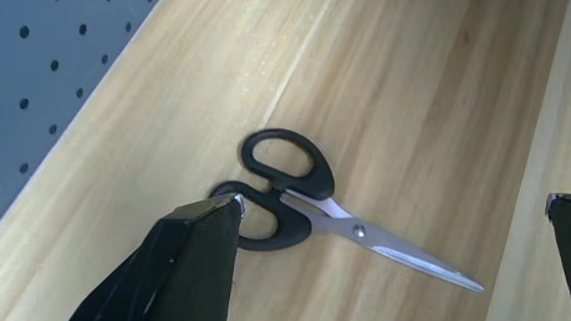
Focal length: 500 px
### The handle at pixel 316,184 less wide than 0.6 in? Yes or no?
no

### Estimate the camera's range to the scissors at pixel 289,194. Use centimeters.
25.3 cm

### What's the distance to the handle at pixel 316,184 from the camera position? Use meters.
0.250 m

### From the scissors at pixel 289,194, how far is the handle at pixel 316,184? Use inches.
0.6 in

